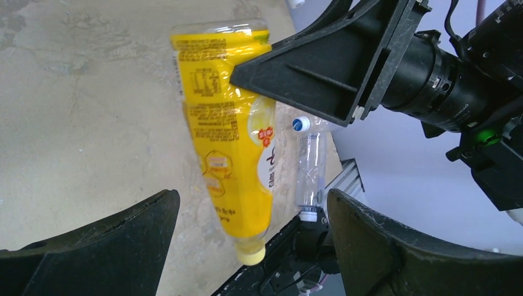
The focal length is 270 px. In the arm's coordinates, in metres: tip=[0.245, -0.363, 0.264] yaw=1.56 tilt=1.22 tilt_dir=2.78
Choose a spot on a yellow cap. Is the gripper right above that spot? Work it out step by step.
Yellow cap: pixel (249, 259)
Where the gripper would land: (119, 205)
Gap right in the picture ≈ 0.078 m
Gap up in the picture ≈ -0.053 m
Picture right, in the arm's axes = (cos(yaw), sin(yaw)) = (cos(1.56), sin(1.56)) = (0.011, 1.000)
Picture up, in the arm's axes = (-sin(yaw), cos(yaw)) = (-1.000, 0.011)
Move = gap right * picture right + gap up * picture up = 0.078 * (0.011, 1.000) + (-0.053) * (-1.000, 0.011) = (0.054, 0.077) m
Target = tip + move = (0.245, -0.363) + (0.054, 0.077) = (0.299, -0.286) m
Distance to move = sqrt(0.054^2 + 0.077^2) = 0.094 m
Lined up (within 0.02 m)? 0.094 >= 0.02, so no
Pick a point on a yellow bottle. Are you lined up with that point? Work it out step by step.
Yellow bottle: pixel (229, 113)
Where the gripper would land: (119, 205)
Gap right in the picture ≈ 0.000 m
Gap up in the picture ≈ 0.054 m
Picture right, in the arm's axes = (cos(yaw), sin(yaw)) = (cos(1.56), sin(1.56)) = (0.011, 1.000)
Picture up, in the arm's axes = (-sin(yaw), cos(yaw)) = (-1.000, 0.011)
Move = gap right * picture right + gap up * picture up = 0.000 * (0.011, 1.000) + 0.054 * (-1.000, 0.011) = (-0.054, 0.001) m
Target = tip + move = (0.245, -0.363) + (-0.054, 0.001) = (0.191, -0.362) m
Distance to move = sqrt((-0.054)^2 + 0.001^2) = 0.054 m
Lined up (within 0.02 m)? 0.054 >= 0.02, so no
